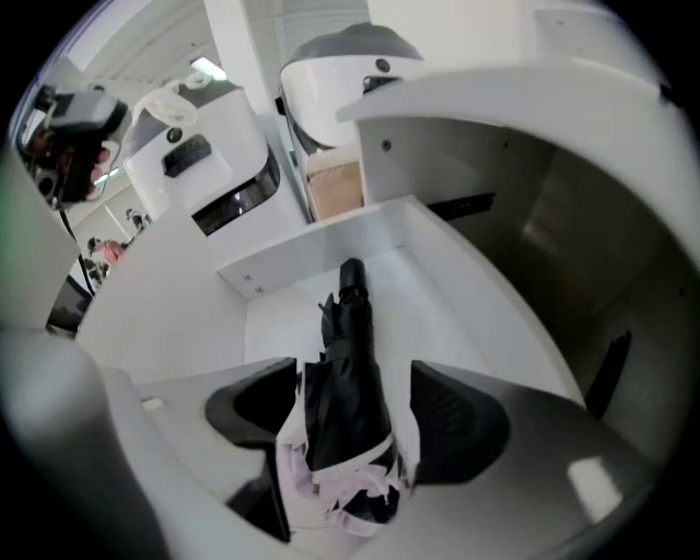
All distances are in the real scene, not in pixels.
The straight-line distance between pixel (306,298) and pixel (398,268) is 5.8 in.
Pixel (494,319) lies at roughly 4.8 in from the camera.
Pixel (251,216) sits 20.2 in from the camera.
From the lens, pixel (392,218) is about 9.1 in away.
Of pixel (249,178) and pixel (306,298), nearest the camera position is pixel (306,298).
